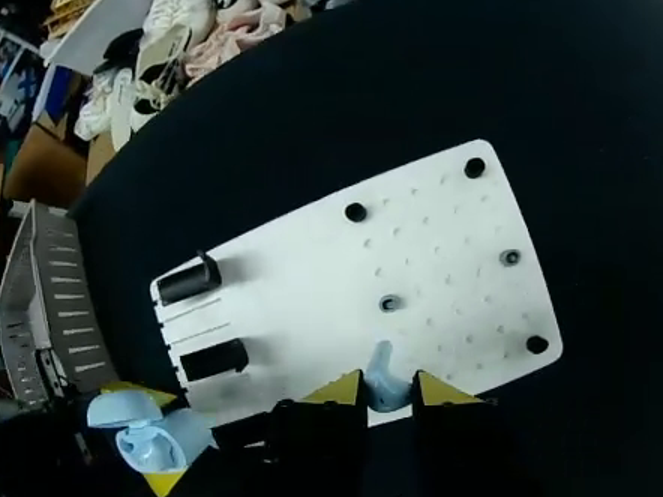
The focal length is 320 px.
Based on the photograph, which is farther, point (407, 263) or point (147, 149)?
point (147, 149)

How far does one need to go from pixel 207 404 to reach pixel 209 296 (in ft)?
0.31

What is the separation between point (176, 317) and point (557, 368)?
30.1 cm

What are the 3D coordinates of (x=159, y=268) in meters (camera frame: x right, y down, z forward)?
(-0.161, 0.017, 0.263)

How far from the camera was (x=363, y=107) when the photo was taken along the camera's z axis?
215 millimetres

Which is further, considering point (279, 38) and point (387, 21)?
point (279, 38)

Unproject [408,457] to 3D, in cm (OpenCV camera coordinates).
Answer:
(5.1, 15.6, 19.3)

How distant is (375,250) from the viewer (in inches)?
7.83

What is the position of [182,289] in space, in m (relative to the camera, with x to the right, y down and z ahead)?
(-0.112, 0.029, 0.216)

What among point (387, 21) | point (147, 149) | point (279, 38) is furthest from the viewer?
point (147, 149)

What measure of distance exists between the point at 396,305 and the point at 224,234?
144 millimetres

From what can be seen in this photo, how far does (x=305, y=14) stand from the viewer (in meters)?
0.59

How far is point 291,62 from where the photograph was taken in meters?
0.24

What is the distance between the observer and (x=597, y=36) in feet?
0.52

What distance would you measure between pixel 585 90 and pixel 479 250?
16.5cm

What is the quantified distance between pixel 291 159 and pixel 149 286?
18.1 cm

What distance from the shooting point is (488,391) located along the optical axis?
0.18 metres

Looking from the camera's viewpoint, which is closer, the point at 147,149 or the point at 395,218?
the point at 395,218

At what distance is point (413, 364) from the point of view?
0.619ft

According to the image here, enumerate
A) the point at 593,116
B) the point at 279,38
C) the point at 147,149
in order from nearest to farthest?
the point at 593,116 < the point at 279,38 < the point at 147,149

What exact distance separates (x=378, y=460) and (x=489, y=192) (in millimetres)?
209

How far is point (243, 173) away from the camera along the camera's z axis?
0.788 feet

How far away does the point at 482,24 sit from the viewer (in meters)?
0.19
